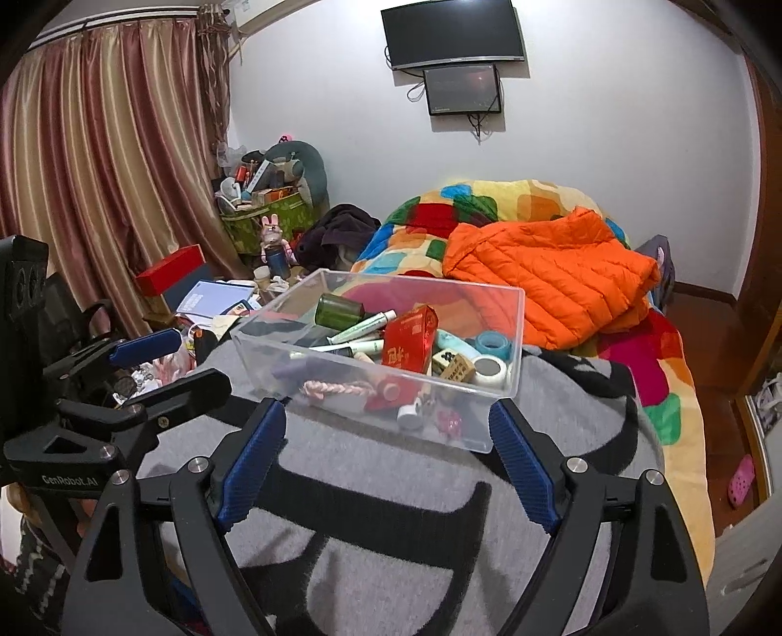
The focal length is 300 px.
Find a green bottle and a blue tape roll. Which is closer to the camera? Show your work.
Green bottle: pixel (335, 312), depth ≈ 35.8 cm
Blue tape roll: pixel (489, 343), depth ≈ 31.7 cm
Compare the depths: 31.7 < 35.8
Closer to the camera: blue tape roll
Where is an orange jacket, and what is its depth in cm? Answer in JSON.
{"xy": [582, 283], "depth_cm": 44.2}
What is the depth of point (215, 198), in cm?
173.6
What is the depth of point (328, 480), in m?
0.208
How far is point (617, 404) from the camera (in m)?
0.215
